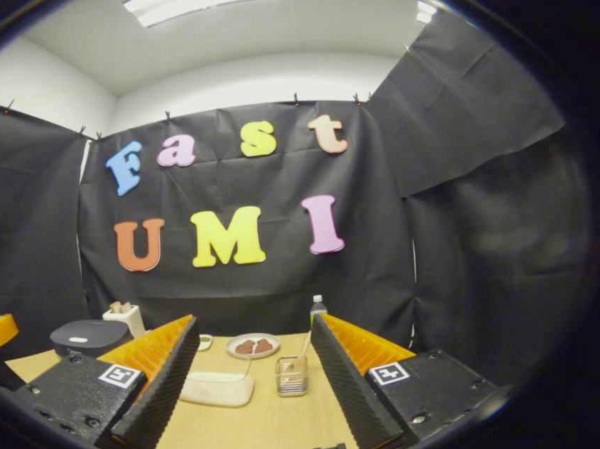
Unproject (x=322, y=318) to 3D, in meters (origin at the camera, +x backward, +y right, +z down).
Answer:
(-0.144, 0.018, 0.071)

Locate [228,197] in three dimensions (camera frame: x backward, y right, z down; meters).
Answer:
(-1.094, -0.348, -0.154)

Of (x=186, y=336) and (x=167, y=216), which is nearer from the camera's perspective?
(x=186, y=336)

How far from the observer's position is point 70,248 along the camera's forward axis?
764 mm

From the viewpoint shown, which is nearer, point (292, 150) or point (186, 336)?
point (186, 336)

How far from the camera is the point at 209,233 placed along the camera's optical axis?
1.046 metres

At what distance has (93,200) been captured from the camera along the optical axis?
0.926 m

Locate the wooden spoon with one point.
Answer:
[304, 350]

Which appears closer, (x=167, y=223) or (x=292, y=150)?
(x=167, y=223)

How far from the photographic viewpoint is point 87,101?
116.8cm

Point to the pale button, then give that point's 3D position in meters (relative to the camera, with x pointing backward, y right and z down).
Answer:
(79, 338), at (-0.270, -0.484, 0.310)

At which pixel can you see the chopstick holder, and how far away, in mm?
(292,376), 437 mm

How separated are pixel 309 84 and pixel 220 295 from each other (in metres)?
1.932

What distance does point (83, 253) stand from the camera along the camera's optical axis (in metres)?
0.837

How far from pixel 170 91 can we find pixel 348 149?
1.825 meters

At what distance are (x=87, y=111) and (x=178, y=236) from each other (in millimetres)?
1935

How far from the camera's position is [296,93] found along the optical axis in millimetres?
1239

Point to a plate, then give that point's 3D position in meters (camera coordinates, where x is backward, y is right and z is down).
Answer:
(252, 345), at (-0.729, -0.151, 0.512)

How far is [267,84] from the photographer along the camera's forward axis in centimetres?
163.1

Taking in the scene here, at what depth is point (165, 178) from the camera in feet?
3.470

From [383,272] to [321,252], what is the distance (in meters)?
0.345
